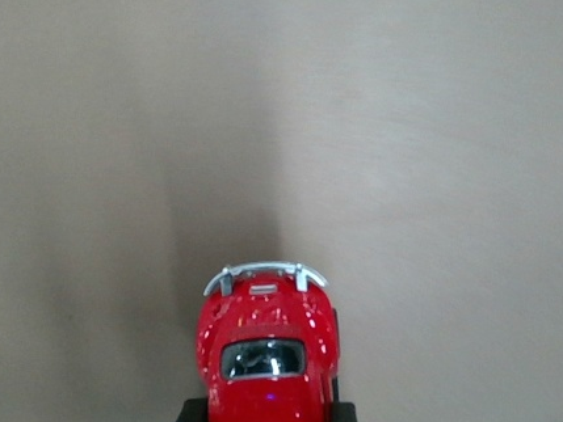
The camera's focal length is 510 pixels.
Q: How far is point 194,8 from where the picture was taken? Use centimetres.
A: 22
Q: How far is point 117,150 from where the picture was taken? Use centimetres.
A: 23
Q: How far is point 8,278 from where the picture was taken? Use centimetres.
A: 23
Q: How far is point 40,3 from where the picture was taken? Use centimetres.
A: 22
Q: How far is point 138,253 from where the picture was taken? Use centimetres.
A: 23
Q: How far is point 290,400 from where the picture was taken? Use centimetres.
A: 14
